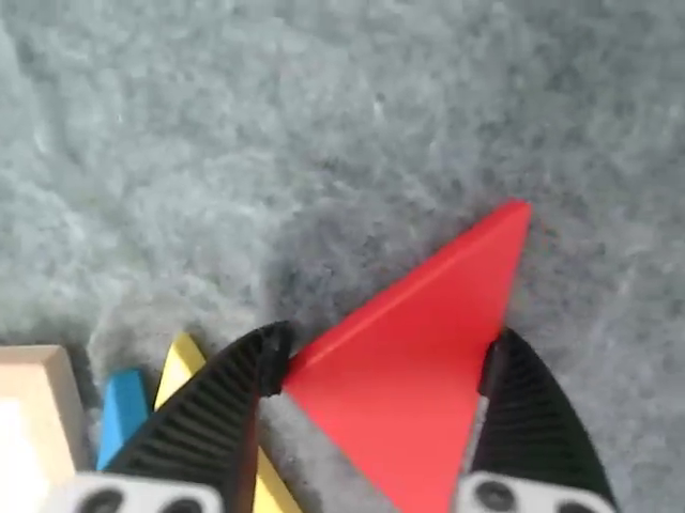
Depth estimate for point (91, 444), please.
a. 0.127 m
b. 0.022 m
c. 0.071 m
d. 0.040 m
a.
What's the as-the-crow-flies distance from point (91, 444) to point (623, 78)?
a. 0.069 m
b. 0.151 m
c. 0.330 m
d. 0.719 m
b.
If I'm looking through this camera, how far away is point (623, 78)?
a. 0.050 m
b. 0.099 m
b.
Can you tell how far point (143, 485) is from the camera?
a. 0.144 m
b. 0.018 m
c. 0.072 m
d. 0.036 m
c.
In three-dimensional space, how far apart are point (347, 243) and point (143, 485)?
a. 0.063 m
b. 0.030 m
c. 0.090 m
d. 0.043 m
a.
